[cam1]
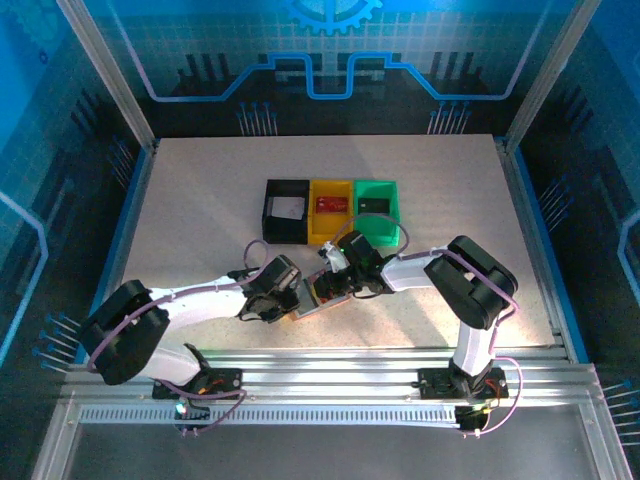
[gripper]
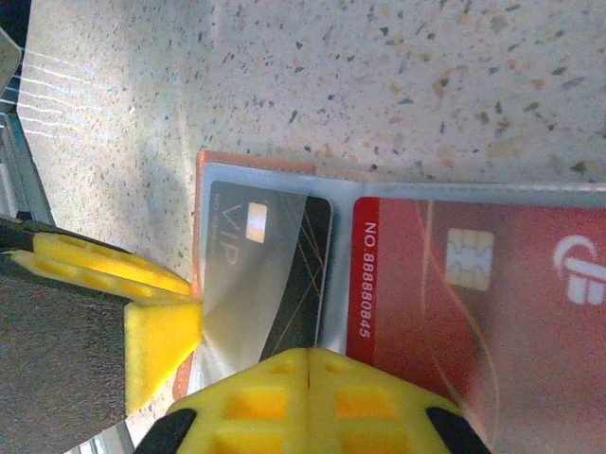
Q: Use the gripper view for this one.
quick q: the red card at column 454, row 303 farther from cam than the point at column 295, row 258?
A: No
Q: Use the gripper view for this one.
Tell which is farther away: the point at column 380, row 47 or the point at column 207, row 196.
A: My answer is the point at column 207, row 196.
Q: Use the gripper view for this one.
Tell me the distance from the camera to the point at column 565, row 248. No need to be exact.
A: The depth is 62 millimeters.
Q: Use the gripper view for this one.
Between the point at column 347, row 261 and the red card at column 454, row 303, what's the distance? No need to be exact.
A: About 27 millimeters, straight-line.
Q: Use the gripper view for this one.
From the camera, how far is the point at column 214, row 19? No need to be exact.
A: 148 millimeters or so.
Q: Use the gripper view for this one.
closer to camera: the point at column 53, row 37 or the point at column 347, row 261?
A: The point at column 347, row 261 is in front.
